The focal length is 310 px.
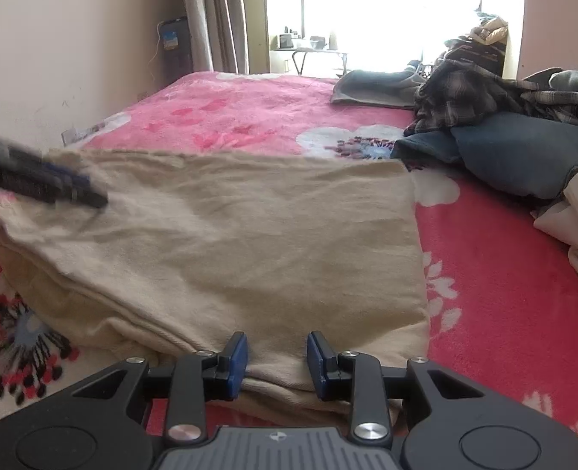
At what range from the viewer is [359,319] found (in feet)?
0.544

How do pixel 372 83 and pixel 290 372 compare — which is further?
pixel 372 83

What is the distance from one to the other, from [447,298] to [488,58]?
6.980 ft

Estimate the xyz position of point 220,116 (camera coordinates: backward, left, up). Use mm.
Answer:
(-531, 121, 212)

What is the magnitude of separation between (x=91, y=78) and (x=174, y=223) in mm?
1469

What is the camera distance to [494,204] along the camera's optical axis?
0.973 feet

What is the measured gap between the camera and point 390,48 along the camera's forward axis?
7.298 ft

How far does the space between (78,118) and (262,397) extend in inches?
61.38

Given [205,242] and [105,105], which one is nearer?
[205,242]

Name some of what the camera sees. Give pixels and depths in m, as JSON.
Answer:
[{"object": "grey garment", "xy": [374, 89], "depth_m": 0.625}, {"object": "wall", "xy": [68, 57], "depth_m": 0.994}]

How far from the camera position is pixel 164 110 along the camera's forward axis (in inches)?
23.61

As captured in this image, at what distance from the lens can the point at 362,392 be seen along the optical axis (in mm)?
72

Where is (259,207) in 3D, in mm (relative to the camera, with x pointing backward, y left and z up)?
(-245, 23, 21)

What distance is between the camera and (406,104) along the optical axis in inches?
22.45

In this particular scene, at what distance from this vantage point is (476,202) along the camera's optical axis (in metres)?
0.297

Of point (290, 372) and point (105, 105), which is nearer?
point (290, 372)

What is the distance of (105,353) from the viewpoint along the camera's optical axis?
0.163 m

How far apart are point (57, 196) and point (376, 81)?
0.650 metres
